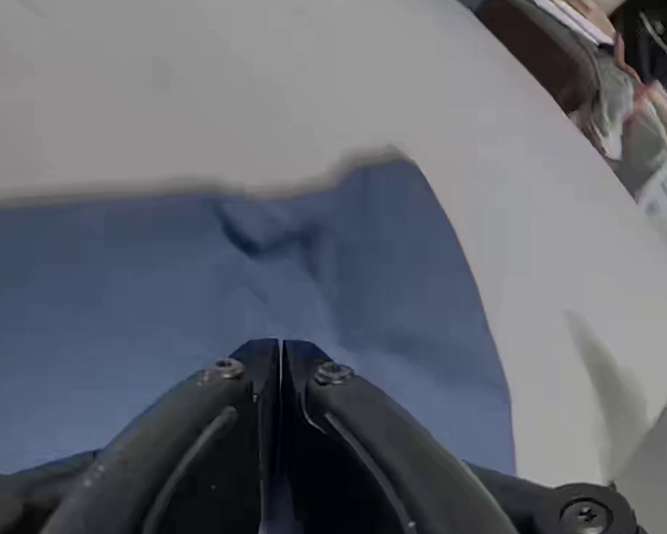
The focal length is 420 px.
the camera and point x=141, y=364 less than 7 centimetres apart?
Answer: no
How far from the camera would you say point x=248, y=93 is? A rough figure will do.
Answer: 25 centimetres
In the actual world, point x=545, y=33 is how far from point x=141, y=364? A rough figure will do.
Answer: 183 centimetres
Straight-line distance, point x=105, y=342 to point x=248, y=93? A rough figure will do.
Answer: 19 centimetres
